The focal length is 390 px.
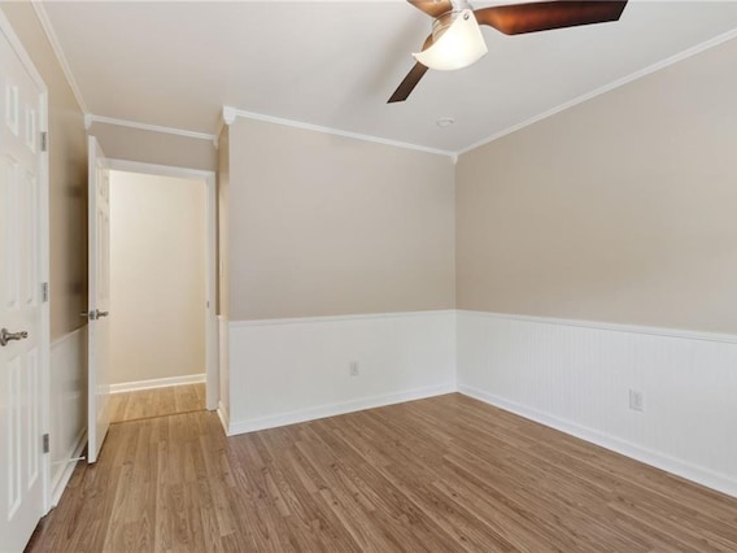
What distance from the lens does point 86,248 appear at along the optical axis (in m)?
3.06

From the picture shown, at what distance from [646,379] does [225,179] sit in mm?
3391

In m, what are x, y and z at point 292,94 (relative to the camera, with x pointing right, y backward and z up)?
(-0.53, -2.81, 1.30)

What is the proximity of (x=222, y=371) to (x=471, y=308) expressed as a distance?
7.89 ft

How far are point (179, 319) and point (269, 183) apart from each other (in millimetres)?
2248

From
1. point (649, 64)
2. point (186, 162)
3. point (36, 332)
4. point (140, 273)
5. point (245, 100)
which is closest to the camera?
point (36, 332)

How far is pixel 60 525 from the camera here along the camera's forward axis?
1989mm

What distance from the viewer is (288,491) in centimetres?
224

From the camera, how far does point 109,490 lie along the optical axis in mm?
2293

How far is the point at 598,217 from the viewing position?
9.05 feet

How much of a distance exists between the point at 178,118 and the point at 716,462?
434 centimetres

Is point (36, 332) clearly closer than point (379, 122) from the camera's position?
Yes

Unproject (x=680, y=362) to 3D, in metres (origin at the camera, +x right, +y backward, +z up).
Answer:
(1.90, -2.29, -0.52)

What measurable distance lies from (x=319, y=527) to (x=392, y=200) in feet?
9.10

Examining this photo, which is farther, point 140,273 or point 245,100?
point 140,273

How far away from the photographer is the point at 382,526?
6.24 ft

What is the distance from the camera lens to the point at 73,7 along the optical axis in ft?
6.46

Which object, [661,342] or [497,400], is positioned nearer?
[661,342]

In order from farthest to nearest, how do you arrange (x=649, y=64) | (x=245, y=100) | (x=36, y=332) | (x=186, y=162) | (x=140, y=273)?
(x=140, y=273) → (x=186, y=162) → (x=245, y=100) → (x=649, y=64) → (x=36, y=332)

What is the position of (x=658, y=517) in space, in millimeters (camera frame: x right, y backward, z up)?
(1456, -1899, -1206)

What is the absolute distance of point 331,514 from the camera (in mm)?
2008

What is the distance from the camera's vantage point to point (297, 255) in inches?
132

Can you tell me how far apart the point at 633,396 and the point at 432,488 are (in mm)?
1486
